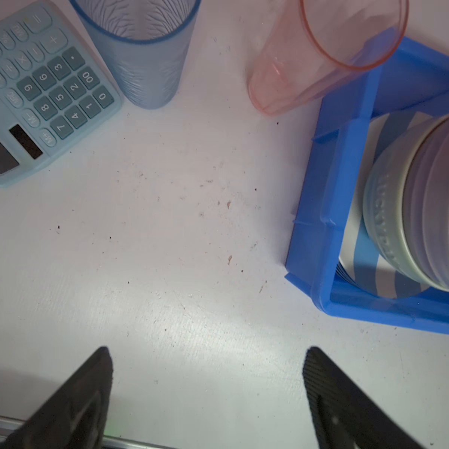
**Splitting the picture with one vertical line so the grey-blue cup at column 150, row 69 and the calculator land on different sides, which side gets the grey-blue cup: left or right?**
right

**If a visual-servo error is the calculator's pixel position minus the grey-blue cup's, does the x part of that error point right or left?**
left

